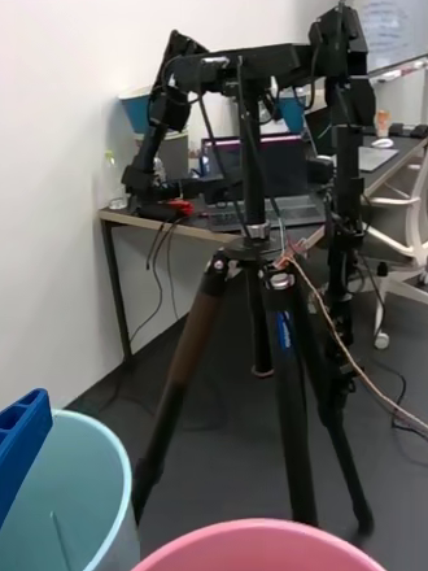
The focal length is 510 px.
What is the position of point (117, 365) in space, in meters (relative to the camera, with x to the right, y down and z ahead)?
(-0.388, 0.319, 2.102)

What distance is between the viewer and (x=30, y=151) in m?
1.534

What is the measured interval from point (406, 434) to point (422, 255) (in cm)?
73.2

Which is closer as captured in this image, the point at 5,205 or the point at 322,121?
the point at 5,205

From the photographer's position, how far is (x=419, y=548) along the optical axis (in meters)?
1.349

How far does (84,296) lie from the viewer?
1866 mm

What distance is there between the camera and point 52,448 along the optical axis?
0.385 meters

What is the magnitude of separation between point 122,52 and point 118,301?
0.907 m

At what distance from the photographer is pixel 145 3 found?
1.771 m

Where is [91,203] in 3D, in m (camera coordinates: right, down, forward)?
(-0.425, -0.288, 1.781)

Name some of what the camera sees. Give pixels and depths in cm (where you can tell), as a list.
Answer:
- black tripod (262, 354)
- light blue bin (62, 536): 42.6 cm

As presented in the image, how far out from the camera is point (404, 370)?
199.7cm

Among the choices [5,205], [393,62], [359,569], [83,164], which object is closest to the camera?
[359,569]

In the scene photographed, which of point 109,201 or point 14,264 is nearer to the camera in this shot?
point 14,264

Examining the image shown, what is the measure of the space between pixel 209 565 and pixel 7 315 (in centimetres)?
147.6

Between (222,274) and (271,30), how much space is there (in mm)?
2141

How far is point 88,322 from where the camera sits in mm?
1913

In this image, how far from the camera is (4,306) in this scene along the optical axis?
62.78 inches
